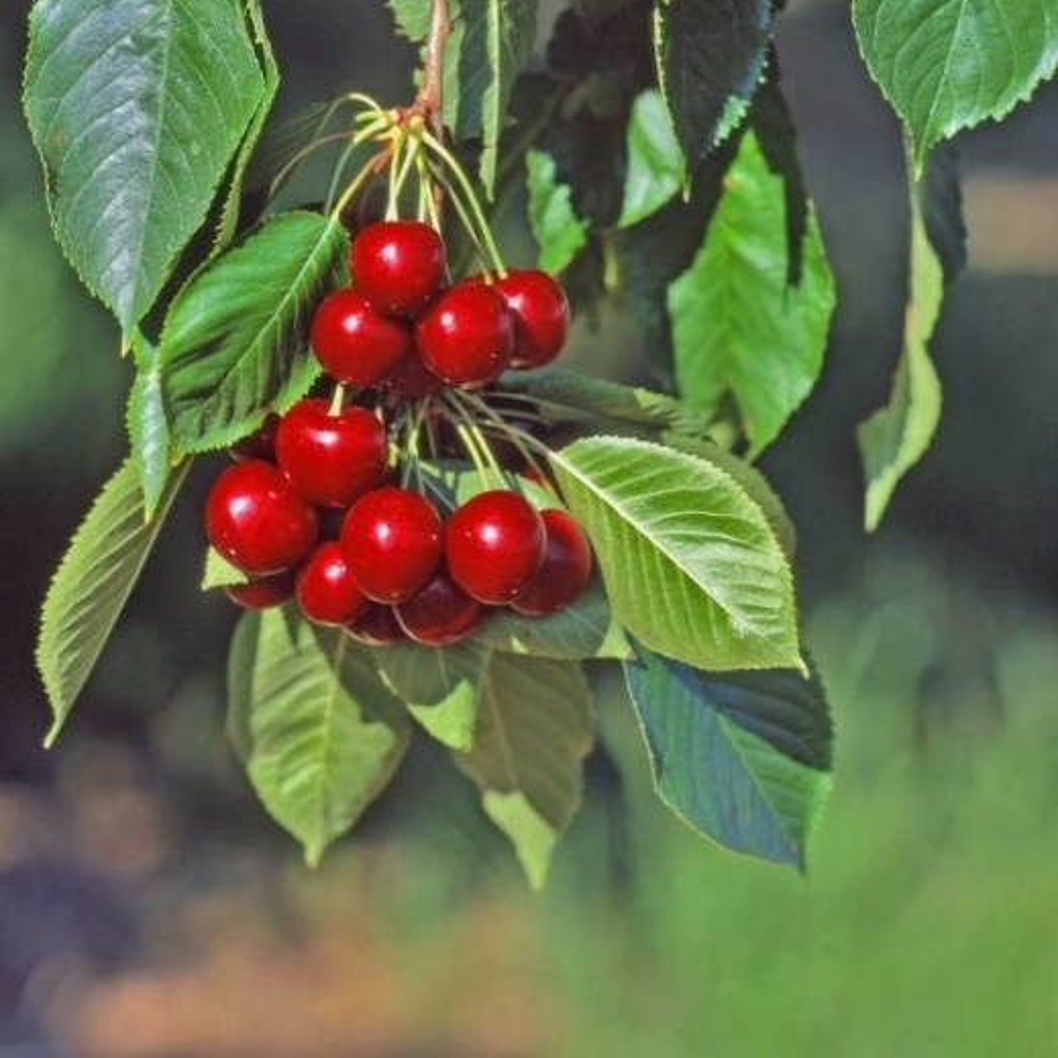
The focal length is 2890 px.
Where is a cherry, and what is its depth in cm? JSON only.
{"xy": [496, 545], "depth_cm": 55.9}
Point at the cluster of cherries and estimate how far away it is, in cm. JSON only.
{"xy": [343, 461], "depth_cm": 56.2}
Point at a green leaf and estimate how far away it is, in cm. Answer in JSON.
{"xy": [143, 47], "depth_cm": 55.9}
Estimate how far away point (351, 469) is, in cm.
56.3
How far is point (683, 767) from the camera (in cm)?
62.2
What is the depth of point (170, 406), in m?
0.542
